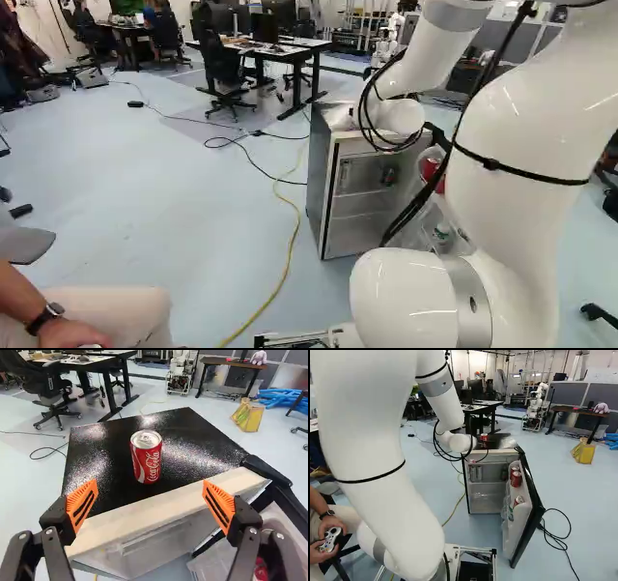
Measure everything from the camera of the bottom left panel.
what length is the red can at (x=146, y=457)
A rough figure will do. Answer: 5 in.
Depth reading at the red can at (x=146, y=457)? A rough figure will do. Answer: 9 in.
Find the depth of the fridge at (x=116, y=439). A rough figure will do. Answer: 16 in.
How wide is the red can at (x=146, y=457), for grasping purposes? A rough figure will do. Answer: 2 in.
